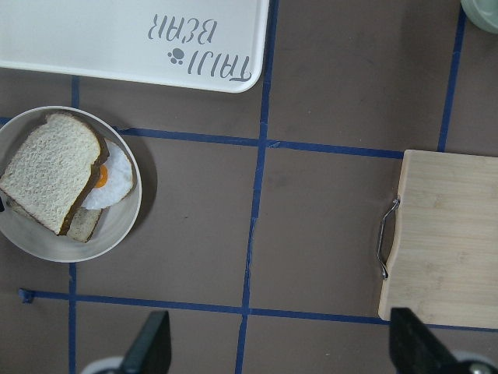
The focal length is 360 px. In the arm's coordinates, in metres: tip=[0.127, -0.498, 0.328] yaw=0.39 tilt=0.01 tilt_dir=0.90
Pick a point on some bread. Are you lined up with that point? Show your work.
Bread: at (52, 171)
Where the gripper would land: (257, 204)
Error right in the picture ≈ -0.251 m
Error up in the picture ≈ 0.053 m
Picture right, in the arm's axes = (cos(yaw), sin(yaw)) = (cos(0.39), sin(0.39)) = (0.925, 0.380)
Picture up, in the arm's axes = (-sin(yaw), cos(yaw)) = (-0.380, 0.925)
Move = error right × picture right + error up × picture up = -0.251 × (0.925, 0.380) + 0.053 × (-0.380, 0.925) = (-0.252, -0.046) m
New position = tip + move = (0.127, -0.498) + (-0.252, -0.046) = (-0.125, -0.544) m
Length of the move = √((-0.252)² + (-0.046)²) = 0.256 m
Lined up (within 0.02 m)? 0.256 ≥ 0.02, so no
